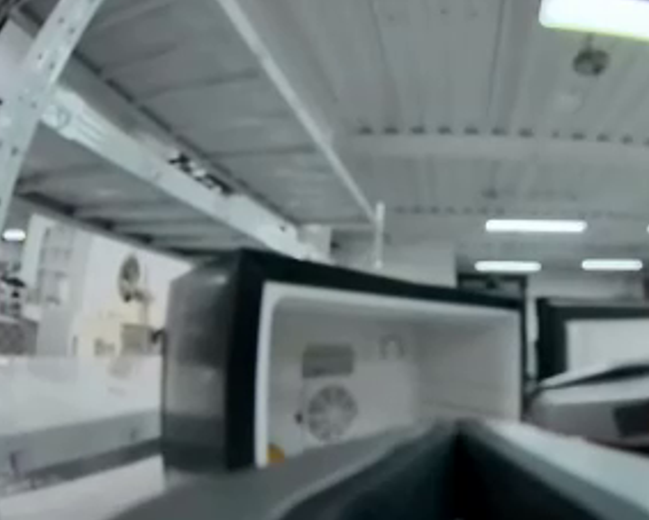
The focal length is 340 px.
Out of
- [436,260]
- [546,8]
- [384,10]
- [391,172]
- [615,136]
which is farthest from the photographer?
[436,260]

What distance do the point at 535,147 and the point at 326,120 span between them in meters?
1.759

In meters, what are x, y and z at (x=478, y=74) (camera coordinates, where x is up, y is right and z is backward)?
(1.257, 0.942, -1.950)

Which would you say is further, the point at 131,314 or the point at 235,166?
the point at 131,314

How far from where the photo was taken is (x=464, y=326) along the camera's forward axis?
50.6 centimetres

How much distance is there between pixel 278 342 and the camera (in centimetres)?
47.2

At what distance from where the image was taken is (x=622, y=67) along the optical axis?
1445 millimetres

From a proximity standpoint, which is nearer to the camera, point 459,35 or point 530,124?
point 459,35

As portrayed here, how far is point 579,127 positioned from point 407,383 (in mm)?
2770

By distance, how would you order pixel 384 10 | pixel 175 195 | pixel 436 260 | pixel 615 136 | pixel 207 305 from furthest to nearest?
1. pixel 436 260
2. pixel 615 136
3. pixel 384 10
4. pixel 175 195
5. pixel 207 305

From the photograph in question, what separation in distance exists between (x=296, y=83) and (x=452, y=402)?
2.100 meters

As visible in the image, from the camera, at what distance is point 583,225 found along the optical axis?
10.901ft

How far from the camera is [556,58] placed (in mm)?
1602

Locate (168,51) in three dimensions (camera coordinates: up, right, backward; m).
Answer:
(0.536, -0.447, -0.868)

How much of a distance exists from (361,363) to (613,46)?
7.492ft

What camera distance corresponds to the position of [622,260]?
12.293 feet

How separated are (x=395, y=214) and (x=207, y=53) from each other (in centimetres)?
392.3

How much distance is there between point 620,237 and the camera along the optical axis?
11.750ft

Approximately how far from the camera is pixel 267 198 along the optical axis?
75.43 inches

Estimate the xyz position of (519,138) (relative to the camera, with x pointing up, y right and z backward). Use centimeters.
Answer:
(106.5, 159.6, -249.9)

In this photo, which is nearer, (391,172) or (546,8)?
(546,8)

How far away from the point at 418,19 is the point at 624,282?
5.097 m

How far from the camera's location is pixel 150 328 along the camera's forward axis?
373.7 centimetres
